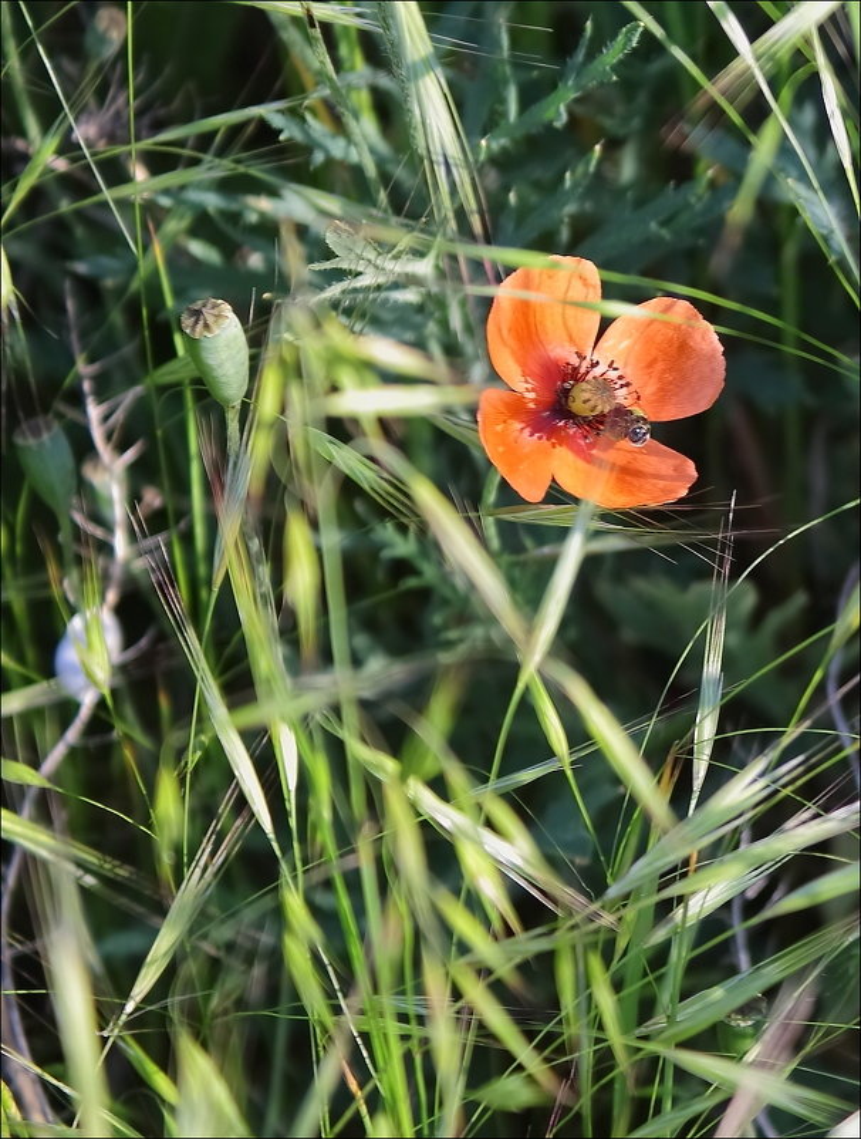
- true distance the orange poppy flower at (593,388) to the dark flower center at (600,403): 0.3 centimeters
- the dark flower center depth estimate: 34.2 centimeters
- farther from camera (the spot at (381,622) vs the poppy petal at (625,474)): the spot at (381,622)
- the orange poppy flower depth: 34.3 centimeters
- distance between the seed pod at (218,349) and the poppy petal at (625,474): 7.7 centimeters
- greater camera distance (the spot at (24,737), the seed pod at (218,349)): the spot at (24,737)
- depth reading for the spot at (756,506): 42.9 centimeters
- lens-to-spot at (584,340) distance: 34.8 centimeters
